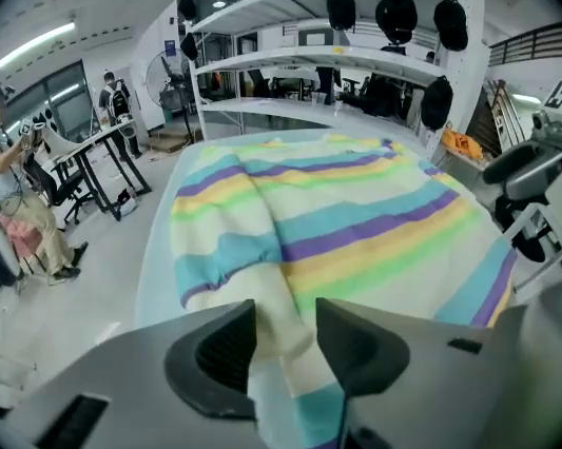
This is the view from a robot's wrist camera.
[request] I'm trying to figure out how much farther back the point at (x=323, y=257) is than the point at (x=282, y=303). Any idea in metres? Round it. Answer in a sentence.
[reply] The offset in depth of the point at (x=323, y=257) relative to the point at (x=282, y=303) is 0.04 metres.
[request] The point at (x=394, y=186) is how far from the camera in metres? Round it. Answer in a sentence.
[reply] The camera sees the point at (x=394, y=186) at a depth of 0.25 metres.
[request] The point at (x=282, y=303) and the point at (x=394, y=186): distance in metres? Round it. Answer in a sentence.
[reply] Measured point to point, the point at (x=282, y=303) and the point at (x=394, y=186) are 0.28 metres apart.
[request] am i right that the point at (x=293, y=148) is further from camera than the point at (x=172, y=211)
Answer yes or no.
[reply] yes
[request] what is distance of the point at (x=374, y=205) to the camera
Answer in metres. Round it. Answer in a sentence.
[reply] The distance between the lens and the point at (x=374, y=205) is 0.21 metres.
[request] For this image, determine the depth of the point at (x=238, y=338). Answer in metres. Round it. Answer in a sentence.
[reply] Measured from the camera, the point at (x=238, y=338) is 0.07 metres away.
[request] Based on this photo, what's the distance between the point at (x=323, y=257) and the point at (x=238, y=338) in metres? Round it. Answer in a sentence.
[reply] The segment joining the point at (x=323, y=257) and the point at (x=238, y=338) has a length of 0.10 metres.
